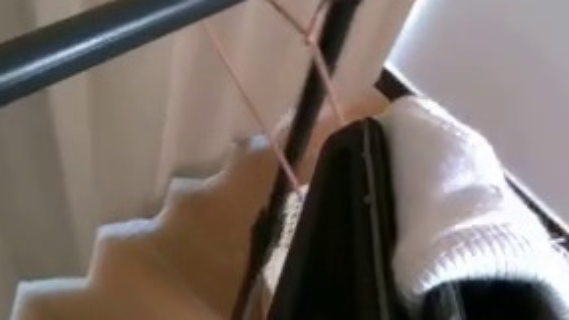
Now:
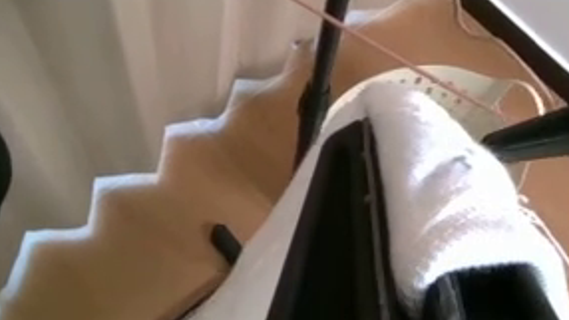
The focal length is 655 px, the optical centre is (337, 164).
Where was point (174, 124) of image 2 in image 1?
[107, 225]
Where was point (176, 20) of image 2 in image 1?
[116, 124]
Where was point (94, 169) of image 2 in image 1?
[18, 274]
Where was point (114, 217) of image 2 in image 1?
out of view
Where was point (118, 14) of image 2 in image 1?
[59, 121]
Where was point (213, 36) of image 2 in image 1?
[153, 138]
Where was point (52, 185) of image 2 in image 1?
out of view
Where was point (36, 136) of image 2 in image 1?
out of view
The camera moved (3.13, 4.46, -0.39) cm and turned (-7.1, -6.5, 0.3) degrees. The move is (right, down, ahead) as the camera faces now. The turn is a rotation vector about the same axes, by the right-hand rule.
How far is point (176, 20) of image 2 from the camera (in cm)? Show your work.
Same point in image 1: (116, 124)
Lens distortion: small
Corrected for the turn = (116, 124) rotated by (7.1, 6.5, -0.3) degrees = (193, 45)
Shift in y = 45 − 20 = 25 px
Pixels from centre = 45 − 164 = -119 px
Depth = (focal length × move down − pixels from centre × move ahead) / shift = (655 × 4.46 − (-119) × (-0.39)) / 25 = (2921.3 − 46.41) / 25 = 2874.89 / 25 = 115.0 cm
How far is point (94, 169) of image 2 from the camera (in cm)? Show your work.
Same point in image 1: (18, 274)
Lens distortion: small
Corrected for the turn = (18, 274) rotated by (7.1, 6.5, -0.3) degrees = (109, 190)
Shift in y = 190 − 169 = 21 px
Pixels from centre = 190 − 164 = 26 px
Depth = (focal length × move down − pixels from centre × move ahead) / shift = (655 × 4.46 − 26 × (-0.39)) / 21 = (2921.3 − (-10.14)) / 21 = 2931.44 / 21 = 139.6 cm
